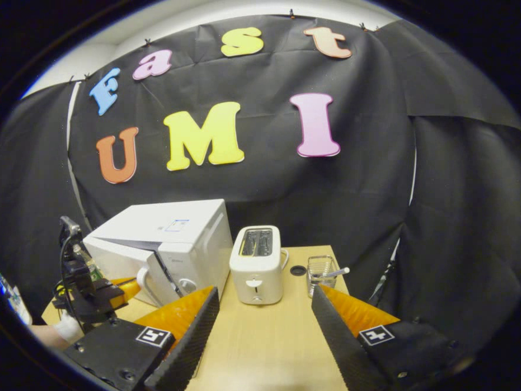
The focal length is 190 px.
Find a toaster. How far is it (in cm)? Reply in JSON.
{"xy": [256, 265], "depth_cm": 41.9}
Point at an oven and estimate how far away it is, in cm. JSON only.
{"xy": [168, 247], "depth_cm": 35.8}
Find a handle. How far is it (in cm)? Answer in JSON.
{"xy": [142, 282], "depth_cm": 30.7}
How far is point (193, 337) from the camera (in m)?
0.079
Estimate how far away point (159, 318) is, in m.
0.087
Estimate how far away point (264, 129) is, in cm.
67.1
